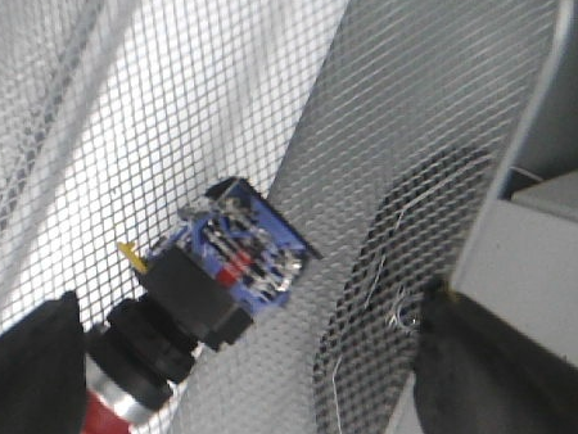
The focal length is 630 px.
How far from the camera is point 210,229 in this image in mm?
170

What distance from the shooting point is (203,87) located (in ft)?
0.888

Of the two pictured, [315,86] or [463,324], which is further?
[315,86]

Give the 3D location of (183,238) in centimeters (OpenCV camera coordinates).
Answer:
(-2.9, 0.6, 17.2)

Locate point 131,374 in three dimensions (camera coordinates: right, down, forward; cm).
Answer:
(-4.1, 4.1, 16.3)

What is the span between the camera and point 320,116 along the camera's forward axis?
27.9 cm

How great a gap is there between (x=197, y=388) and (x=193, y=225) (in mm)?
130

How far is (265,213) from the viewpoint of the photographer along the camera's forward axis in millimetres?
171

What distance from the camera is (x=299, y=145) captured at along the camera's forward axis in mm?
277

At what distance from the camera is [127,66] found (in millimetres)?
265

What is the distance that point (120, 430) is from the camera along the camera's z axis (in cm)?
16.3

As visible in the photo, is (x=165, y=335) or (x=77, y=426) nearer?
(x=77, y=426)

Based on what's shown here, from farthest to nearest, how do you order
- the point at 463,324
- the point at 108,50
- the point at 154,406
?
1. the point at 108,50
2. the point at 154,406
3. the point at 463,324

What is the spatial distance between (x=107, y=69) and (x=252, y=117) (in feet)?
0.215

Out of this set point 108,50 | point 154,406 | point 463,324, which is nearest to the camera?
point 463,324

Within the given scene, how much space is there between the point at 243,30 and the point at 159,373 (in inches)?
6.35

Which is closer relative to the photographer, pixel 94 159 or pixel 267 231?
pixel 267 231

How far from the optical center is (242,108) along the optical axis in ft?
0.897

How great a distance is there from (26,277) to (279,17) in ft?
0.517

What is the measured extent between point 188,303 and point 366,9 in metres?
0.172

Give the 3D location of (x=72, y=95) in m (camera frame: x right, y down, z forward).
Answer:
(-0.092, -0.052, 0.262)

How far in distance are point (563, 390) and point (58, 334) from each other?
0.233 ft

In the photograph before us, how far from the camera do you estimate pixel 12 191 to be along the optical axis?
26.1 cm
